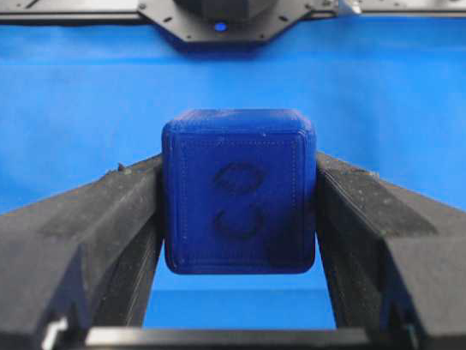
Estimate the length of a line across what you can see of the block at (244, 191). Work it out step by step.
Actual span ≈ 3.6 cm
Opposite edges: (163, 192), (314, 191)
Span in pixels = √((314 − 163)² + (192 − 191)²) = 151 px
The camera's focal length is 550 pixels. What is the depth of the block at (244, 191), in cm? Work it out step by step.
Distance = focal length × actual span ÷ span in pixels = 550 × 3.6 ÷ 151 = 13.1 cm
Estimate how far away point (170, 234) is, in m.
0.13
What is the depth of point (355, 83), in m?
0.57
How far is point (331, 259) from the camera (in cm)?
13.7
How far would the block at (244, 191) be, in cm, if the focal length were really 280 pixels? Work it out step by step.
Distance = focal length × actual span ÷ span in pixels = 280 × 3.6 ÷ 151 = 6.7 cm
